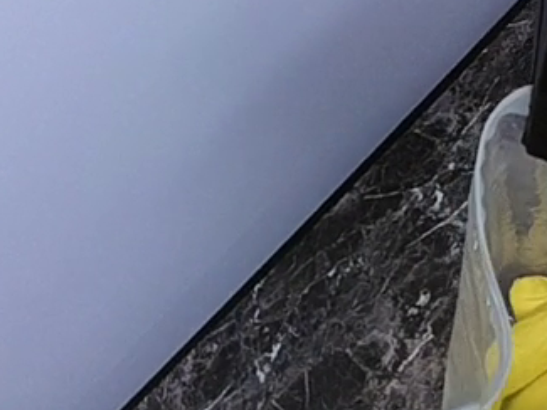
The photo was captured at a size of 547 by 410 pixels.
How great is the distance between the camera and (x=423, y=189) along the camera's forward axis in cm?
56.1

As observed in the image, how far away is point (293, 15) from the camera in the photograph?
0.543 metres

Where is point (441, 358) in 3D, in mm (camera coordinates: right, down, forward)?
(136, 127, 447)

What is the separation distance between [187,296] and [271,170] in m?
0.169

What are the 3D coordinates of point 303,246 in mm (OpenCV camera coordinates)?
(32, 44, 616)

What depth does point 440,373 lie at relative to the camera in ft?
1.447

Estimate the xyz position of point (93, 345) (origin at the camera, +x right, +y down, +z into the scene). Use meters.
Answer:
(-0.201, 0.156, 0.611)

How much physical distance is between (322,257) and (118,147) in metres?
0.232

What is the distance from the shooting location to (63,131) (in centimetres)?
50.0

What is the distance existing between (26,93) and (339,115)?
1.056ft

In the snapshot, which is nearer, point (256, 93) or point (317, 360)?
point (317, 360)

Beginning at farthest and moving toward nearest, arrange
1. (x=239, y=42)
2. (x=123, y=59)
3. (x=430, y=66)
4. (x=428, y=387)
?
(x=430, y=66), (x=239, y=42), (x=123, y=59), (x=428, y=387)

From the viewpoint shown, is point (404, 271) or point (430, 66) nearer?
point (404, 271)

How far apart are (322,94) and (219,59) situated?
121 mm

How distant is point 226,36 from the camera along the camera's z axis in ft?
1.727

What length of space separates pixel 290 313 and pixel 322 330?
4.8 cm

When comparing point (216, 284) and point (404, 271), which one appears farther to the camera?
point (216, 284)

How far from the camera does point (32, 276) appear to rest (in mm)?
547

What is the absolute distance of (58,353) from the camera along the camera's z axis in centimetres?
59.8

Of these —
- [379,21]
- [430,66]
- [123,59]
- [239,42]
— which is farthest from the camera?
[430,66]

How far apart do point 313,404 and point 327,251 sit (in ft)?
0.534

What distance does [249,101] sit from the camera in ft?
1.854

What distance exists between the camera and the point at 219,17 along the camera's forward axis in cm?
51.4
